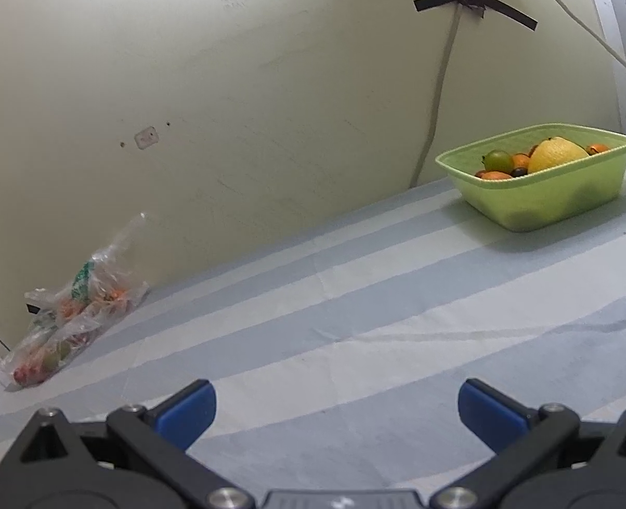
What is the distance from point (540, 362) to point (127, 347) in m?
0.42

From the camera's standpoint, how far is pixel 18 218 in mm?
523

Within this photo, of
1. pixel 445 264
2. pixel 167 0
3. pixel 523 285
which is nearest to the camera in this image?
pixel 523 285

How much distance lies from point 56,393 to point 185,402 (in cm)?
41.2

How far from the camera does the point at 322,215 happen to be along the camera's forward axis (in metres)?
0.56

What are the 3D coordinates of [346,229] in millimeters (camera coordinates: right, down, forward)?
(40, -32, 478)

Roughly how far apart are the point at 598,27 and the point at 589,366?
2.055 feet

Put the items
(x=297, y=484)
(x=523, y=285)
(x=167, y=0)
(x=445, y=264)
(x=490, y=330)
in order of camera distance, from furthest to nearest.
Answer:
(x=167, y=0)
(x=445, y=264)
(x=523, y=285)
(x=490, y=330)
(x=297, y=484)

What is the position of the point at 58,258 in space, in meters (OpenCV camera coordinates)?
(-0.431, -0.005, 0.554)

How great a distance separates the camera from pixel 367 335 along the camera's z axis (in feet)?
0.86

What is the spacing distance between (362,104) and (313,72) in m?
0.08

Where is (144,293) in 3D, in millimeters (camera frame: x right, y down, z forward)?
(-264, 56, 567)

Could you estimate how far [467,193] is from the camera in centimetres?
35.1

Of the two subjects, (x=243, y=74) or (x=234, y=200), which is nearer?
(x=243, y=74)

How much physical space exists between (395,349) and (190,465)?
18.8 cm

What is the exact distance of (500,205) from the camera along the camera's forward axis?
0.29 metres

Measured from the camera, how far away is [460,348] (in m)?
0.21

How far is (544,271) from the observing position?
9.45 inches

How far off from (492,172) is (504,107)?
254 millimetres

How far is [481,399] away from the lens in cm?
10.6

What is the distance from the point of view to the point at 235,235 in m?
0.56

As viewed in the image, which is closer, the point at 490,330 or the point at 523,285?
the point at 490,330
